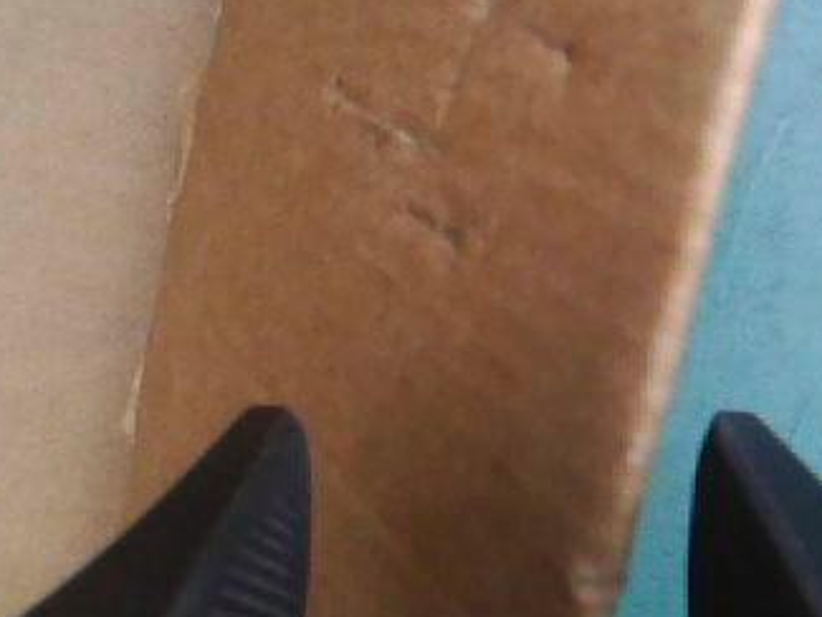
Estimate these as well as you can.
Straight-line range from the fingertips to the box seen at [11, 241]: 116 mm.
